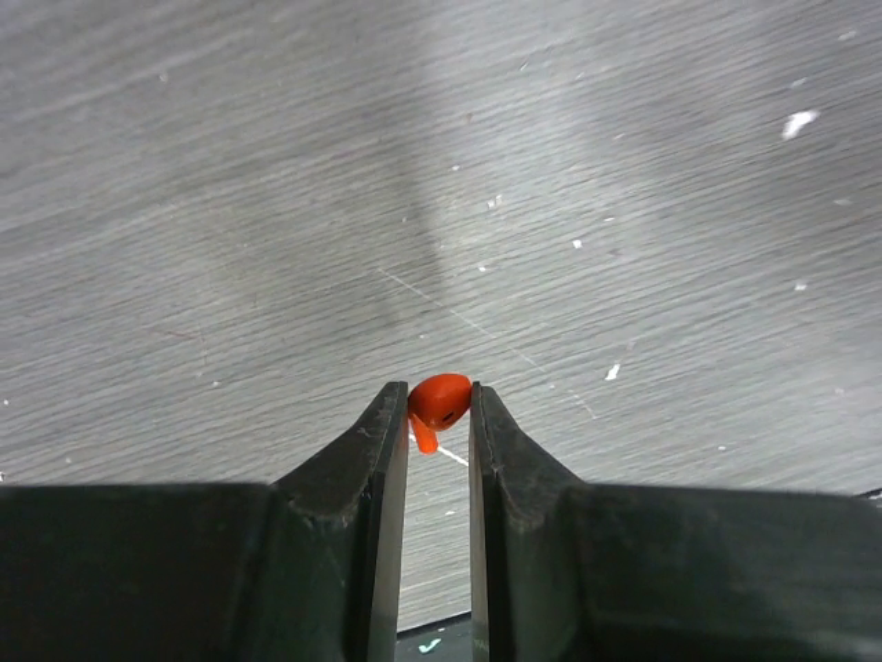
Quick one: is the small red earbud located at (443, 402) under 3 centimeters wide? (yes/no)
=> Yes
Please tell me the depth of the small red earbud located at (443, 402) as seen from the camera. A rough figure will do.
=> 14 centimeters
